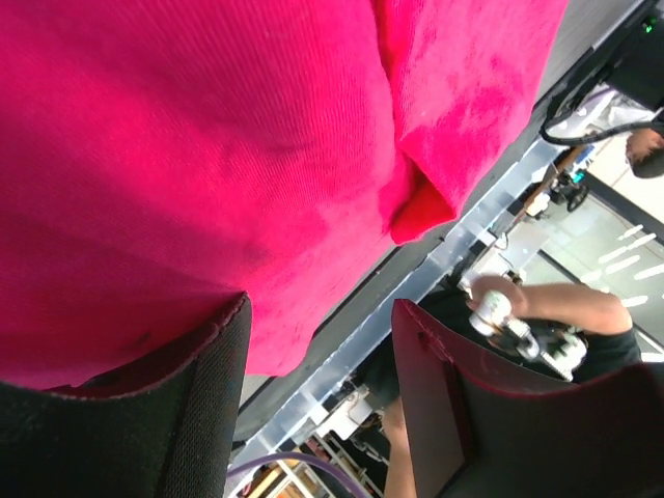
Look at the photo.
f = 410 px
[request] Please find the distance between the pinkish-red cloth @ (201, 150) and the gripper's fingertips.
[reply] 7.7 centimetres
